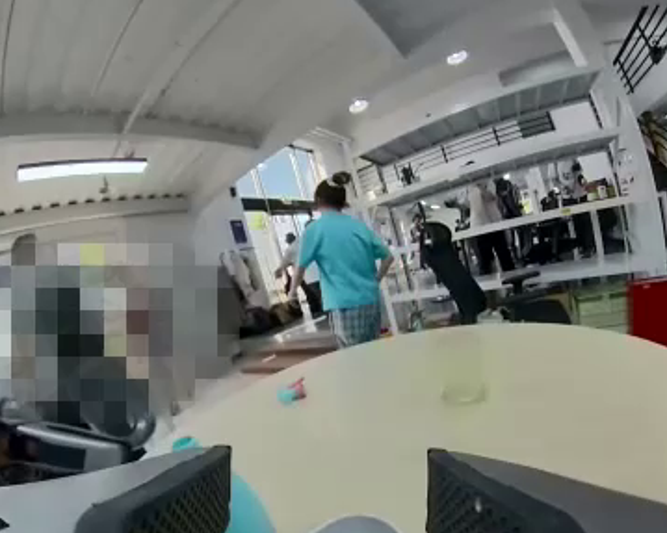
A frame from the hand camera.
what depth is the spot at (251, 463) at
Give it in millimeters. The spot at (251, 463) sits about 352 millimeters away.
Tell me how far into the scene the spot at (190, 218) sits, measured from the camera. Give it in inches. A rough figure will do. Estimated at 176 inches.
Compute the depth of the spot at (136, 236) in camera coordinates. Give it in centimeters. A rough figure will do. It's 371 centimeters away.
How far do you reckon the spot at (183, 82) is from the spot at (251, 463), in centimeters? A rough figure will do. About 275 centimeters.
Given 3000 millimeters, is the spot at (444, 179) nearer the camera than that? Yes.
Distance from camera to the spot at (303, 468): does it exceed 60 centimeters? No.
